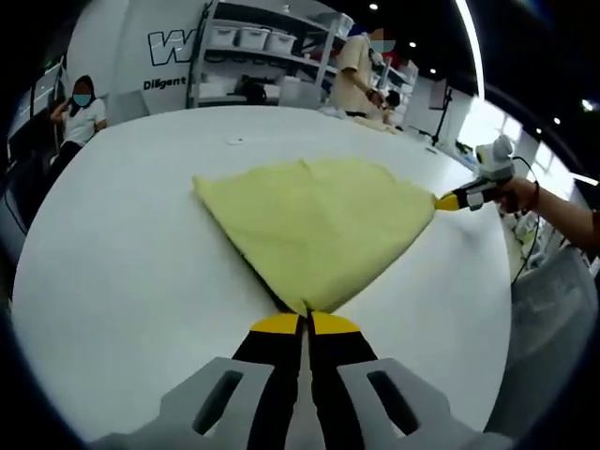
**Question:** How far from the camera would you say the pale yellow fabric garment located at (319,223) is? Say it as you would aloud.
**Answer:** Twenty centimetres.

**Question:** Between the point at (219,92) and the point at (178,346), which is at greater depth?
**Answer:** The point at (219,92).

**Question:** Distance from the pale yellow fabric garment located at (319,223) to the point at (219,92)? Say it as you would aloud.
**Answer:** Two hundred five centimetres.

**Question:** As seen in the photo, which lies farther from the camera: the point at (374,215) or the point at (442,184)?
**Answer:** The point at (442,184).

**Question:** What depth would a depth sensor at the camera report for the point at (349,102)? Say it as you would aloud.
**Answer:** One hundred twenty-nine centimetres.

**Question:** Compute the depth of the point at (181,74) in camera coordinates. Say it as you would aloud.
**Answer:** One hundred forty-seven centimetres.

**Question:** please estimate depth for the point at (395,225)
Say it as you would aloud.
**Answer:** Twenty-four centimetres.

